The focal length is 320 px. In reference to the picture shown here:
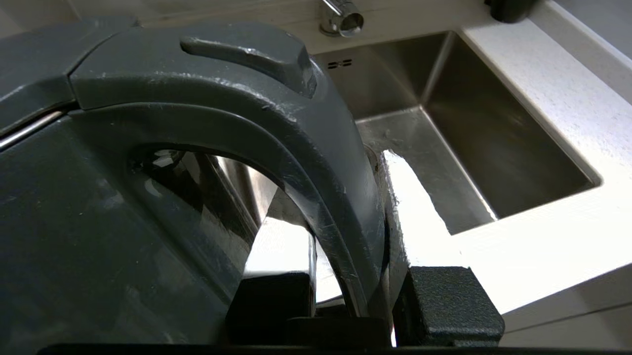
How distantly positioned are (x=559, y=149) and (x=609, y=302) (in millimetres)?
246

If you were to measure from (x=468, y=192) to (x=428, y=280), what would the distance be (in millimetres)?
700

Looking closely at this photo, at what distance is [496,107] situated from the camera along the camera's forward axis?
0.586 m

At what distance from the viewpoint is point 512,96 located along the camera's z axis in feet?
1.801

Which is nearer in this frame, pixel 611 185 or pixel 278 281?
pixel 278 281

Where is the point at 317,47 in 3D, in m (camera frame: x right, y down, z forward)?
(0.000, -0.251, 0.595)

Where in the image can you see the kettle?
[148,207]

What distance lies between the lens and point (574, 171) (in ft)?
1.570

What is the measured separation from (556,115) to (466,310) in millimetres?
583

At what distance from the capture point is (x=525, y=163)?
1.824 ft

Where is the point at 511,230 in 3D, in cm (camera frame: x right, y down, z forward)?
(24.5, 6.1, 40.4)

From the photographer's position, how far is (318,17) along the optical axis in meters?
0.597

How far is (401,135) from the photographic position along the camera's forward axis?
30.69 inches

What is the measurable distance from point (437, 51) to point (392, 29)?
11.4 cm

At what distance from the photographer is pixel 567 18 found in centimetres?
58.7

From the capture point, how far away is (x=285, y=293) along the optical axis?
74 mm

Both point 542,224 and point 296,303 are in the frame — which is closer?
point 296,303

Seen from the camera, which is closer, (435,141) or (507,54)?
(507,54)
